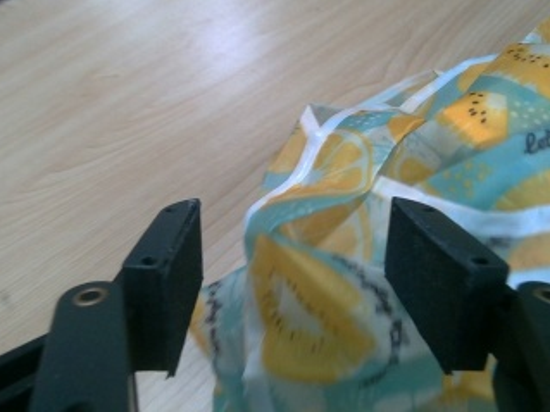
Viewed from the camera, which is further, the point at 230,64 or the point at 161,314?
the point at 230,64

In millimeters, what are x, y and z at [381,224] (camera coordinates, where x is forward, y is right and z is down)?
(104, 29, 5)

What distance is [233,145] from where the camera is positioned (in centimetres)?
25.8

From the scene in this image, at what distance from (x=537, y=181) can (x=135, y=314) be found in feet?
0.39

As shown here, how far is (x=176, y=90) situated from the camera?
287mm

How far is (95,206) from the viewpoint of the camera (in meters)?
0.24

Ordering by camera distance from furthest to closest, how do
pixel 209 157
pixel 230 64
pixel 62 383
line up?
pixel 230 64
pixel 209 157
pixel 62 383

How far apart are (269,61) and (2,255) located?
9.21 inches

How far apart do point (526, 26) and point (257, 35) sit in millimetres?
217

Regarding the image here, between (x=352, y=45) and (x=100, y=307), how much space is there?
299 mm

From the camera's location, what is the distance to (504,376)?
6.7 centimetres

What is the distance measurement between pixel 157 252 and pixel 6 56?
35.5 cm

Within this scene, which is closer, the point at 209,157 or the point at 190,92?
the point at 209,157

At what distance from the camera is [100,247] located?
0.726 ft

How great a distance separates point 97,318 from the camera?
0.06m

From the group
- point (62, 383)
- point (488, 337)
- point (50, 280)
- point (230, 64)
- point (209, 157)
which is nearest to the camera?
point (62, 383)

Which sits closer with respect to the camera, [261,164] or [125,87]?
[261,164]

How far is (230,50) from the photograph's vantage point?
0.31 meters

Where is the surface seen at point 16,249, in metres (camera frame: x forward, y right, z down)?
(0.223, -0.161, 0.027)

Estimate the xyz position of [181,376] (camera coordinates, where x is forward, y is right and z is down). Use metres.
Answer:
(0.184, -0.047, 0.085)

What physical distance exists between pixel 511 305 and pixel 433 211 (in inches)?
1.12

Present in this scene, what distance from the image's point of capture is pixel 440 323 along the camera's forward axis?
3.05 inches

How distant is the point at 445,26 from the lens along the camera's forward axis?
31.3 cm
